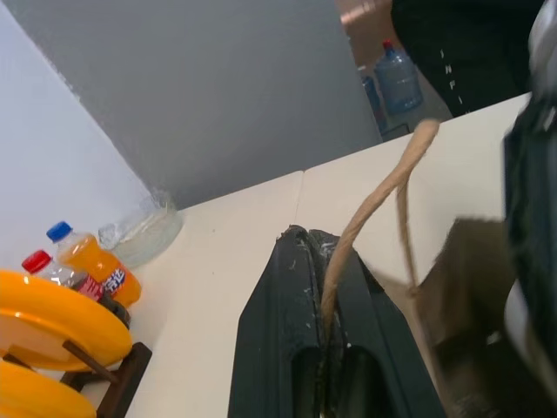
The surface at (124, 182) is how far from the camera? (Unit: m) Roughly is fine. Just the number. 0.77
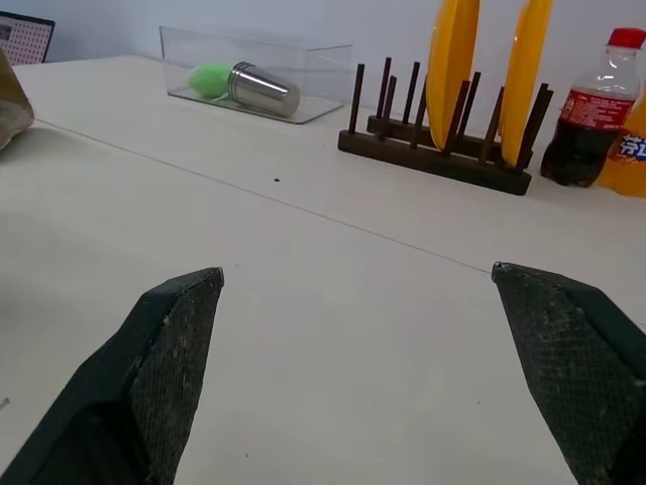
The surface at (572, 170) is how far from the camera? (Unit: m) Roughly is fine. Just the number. 0.43
